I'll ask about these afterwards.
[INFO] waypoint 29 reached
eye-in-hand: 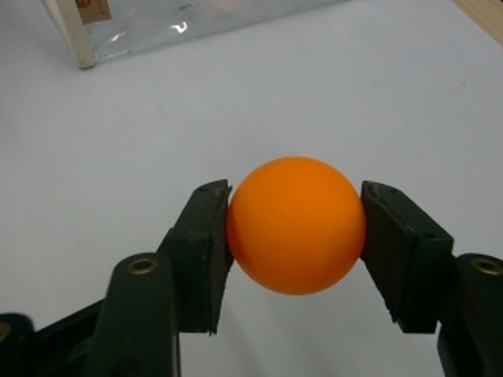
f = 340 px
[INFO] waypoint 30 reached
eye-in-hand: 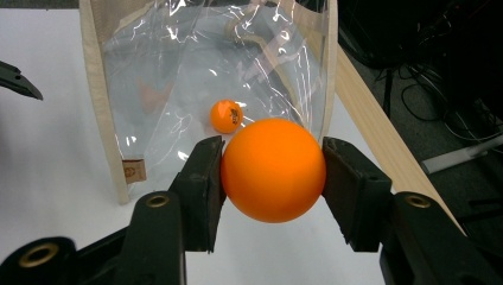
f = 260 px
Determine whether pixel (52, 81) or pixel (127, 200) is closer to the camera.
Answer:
Pixel (127, 200) is the nearer one.
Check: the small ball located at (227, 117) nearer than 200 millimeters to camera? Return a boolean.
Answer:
false
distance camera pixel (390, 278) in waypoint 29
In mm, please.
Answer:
74 millimeters, roughly.
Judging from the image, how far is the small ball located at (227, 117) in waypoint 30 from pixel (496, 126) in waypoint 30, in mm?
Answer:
approx 1865 millimeters
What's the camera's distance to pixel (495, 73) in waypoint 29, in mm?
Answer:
About 279 millimeters.
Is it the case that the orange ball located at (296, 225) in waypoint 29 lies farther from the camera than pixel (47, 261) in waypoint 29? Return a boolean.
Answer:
false
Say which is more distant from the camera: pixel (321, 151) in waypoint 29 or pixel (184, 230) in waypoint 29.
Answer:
It's pixel (321, 151) in waypoint 29.
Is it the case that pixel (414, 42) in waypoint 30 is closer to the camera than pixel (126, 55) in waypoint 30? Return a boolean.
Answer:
false
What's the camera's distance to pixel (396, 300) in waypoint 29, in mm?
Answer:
71 millimeters or so.
